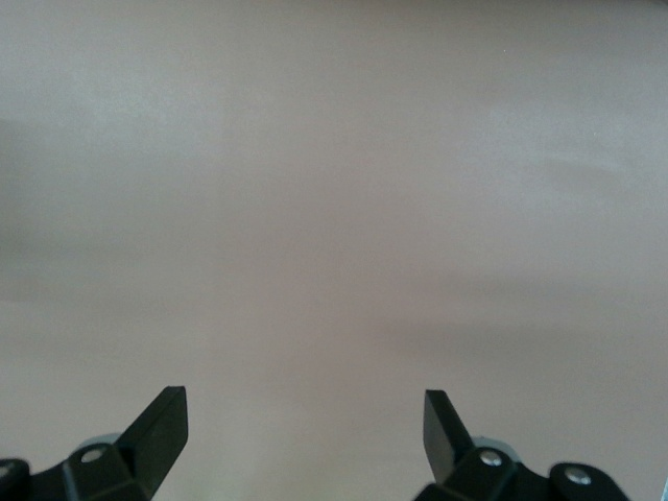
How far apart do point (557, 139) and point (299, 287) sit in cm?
40.5

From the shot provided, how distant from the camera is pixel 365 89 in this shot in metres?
0.526

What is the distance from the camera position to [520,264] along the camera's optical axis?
22.28 inches

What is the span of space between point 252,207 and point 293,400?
29.1 cm

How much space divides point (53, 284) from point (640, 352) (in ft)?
2.801

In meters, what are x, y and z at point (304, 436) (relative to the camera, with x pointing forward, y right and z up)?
(0.612, -0.049, -0.281)

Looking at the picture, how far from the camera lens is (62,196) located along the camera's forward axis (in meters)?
0.547

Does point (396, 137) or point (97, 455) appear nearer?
point (97, 455)

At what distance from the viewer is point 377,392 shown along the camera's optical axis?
0.599 meters

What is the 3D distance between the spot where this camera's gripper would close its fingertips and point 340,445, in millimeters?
509

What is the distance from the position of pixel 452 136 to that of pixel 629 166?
0.809 feet

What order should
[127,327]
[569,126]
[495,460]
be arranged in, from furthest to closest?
1. [127,327]
2. [569,126]
3. [495,460]

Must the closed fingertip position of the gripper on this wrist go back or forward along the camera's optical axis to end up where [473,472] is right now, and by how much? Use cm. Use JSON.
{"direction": "back", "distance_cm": 6.4}

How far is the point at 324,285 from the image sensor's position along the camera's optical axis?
1.877 ft

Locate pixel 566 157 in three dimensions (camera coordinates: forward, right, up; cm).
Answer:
(54.1, 31.0, 12.8)

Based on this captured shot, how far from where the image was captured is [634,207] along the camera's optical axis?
552mm

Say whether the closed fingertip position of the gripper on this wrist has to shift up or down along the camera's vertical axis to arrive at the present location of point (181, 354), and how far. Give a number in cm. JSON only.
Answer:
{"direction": "down", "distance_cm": 9.0}

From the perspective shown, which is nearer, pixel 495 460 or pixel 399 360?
pixel 495 460

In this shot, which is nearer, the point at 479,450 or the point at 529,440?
the point at 479,450

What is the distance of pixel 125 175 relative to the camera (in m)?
0.544

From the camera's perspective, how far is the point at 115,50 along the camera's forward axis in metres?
0.516

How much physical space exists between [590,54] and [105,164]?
65.4 cm

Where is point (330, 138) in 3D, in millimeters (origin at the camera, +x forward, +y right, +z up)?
(538, -8, 152)

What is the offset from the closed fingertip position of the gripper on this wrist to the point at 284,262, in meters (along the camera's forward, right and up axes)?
(0.402, -0.062, 0.045)

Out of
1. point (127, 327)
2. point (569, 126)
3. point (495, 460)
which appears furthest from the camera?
point (127, 327)

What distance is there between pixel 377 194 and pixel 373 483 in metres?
0.446

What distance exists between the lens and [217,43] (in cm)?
51.6
